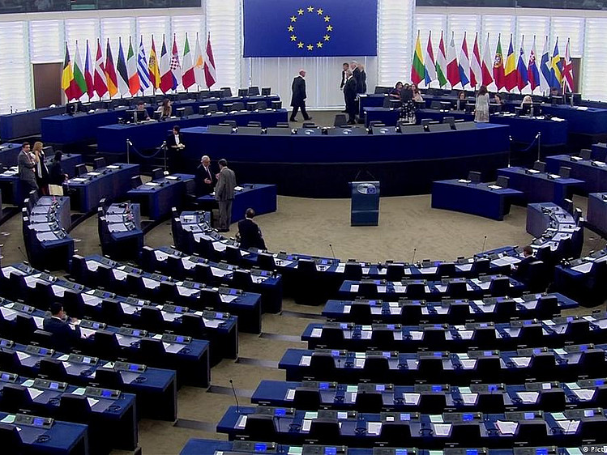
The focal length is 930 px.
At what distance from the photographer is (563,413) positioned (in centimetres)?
1062

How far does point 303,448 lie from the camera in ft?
31.9

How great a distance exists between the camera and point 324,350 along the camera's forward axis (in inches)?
497

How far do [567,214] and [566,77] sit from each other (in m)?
12.0

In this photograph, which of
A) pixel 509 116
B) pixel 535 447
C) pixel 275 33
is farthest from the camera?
pixel 275 33

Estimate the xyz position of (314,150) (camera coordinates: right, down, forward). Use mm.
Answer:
(285, -2076, 25321)

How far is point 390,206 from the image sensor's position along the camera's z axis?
24.8 m

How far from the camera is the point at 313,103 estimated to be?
1463 inches

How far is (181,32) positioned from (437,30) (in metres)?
10.0

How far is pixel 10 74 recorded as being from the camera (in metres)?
33.1

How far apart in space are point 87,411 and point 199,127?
1696cm

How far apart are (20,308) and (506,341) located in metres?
7.24

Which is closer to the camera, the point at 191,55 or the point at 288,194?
the point at 288,194

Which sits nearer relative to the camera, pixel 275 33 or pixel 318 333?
pixel 318 333

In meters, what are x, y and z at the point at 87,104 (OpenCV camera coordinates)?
(-6.85, -3.93, 29.58)

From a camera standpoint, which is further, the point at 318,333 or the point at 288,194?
the point at 288,194

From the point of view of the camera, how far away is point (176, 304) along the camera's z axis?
49.9 ft

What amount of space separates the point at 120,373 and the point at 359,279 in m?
5.93

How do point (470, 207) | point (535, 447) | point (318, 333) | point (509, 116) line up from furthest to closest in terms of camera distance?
point (509, 116) → point (470, 207) → point (318, 333) → point (535, 447)

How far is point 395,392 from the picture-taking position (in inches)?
449

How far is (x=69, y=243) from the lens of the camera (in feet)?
59.4

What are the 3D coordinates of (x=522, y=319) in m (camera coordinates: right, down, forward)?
(3.42, 1.44, 14.65)

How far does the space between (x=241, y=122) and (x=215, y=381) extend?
17470 mm
